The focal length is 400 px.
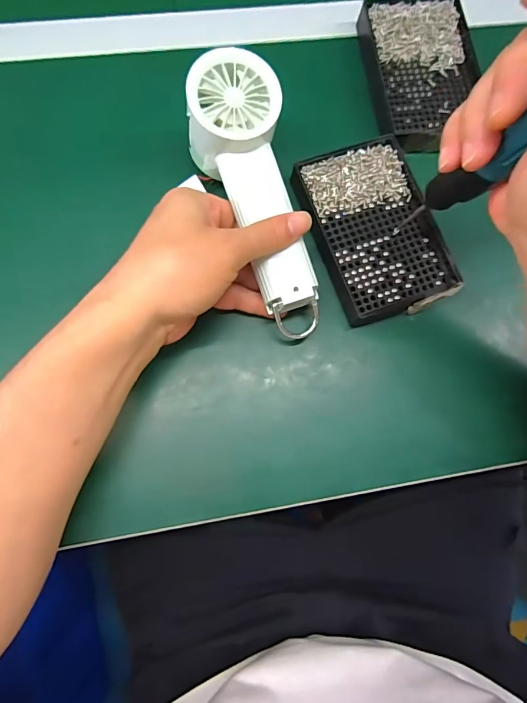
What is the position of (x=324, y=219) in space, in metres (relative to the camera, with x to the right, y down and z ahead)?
(0.048, -0.104, 0.318)

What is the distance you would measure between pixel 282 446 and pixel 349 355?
88mm

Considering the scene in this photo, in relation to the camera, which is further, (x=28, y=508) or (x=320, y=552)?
(x=320, y=552)

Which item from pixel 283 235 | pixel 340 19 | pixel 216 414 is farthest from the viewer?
pixel 340 19

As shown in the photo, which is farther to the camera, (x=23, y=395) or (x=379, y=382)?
(x=379, y=382)

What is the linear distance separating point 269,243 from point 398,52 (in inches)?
9.47

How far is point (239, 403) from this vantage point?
0.30 meters

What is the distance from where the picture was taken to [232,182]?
285 mm

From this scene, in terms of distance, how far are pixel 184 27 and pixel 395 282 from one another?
33.5cm

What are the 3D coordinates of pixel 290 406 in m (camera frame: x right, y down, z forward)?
(0.021, 0.041, 0.302)

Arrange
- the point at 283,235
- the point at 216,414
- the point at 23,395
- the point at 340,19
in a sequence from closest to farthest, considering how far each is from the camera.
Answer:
the point at 23,395, the point at 283,235, the point at 216,414, the point at 340,19

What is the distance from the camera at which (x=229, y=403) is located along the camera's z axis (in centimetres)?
29.8

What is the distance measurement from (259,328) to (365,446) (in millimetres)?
122

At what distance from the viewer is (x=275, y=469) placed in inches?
11.54

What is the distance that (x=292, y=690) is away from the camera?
301 millimetres

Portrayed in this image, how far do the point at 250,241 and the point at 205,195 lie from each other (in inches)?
1.91

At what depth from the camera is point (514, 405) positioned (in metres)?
0.32

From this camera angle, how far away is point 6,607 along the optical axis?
0.23m

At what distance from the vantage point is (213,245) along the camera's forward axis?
0.24m

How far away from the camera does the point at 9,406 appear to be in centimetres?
21.2

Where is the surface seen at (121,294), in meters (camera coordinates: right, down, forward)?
(-0.077, -0.031, 0.218)

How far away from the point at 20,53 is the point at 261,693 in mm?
572

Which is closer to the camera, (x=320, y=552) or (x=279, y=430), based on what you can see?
(x=279, y=430)
